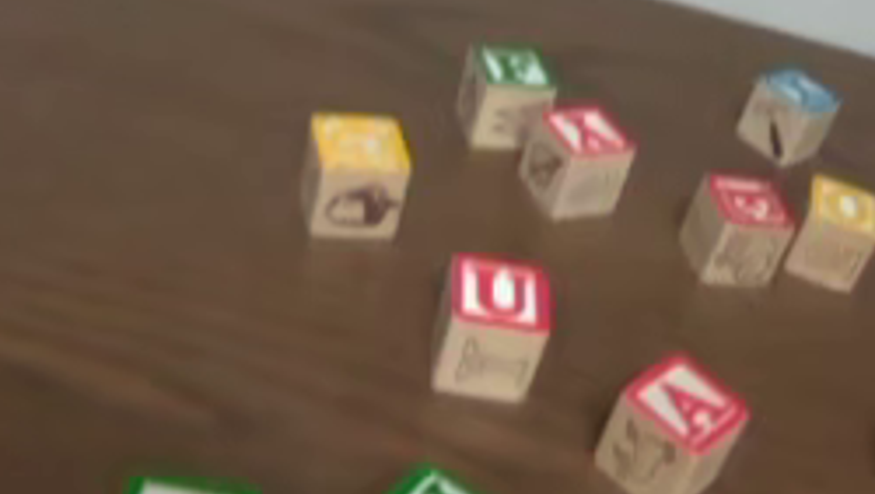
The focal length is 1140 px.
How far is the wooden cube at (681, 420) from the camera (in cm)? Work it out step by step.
True size ≈ 4.1 cm
Endpoints: (623, 489), (714, 382)
Size in pixels = sqrt((714 - 623)^2 + (489 - 382)^2) = 140 px
Depth = focal length * true size / size in pixels = 1140 * 4.1 / 140 = 33.4 cm
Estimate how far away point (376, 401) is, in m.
0.336
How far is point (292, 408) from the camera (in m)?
0.324
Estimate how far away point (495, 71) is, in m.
0.446
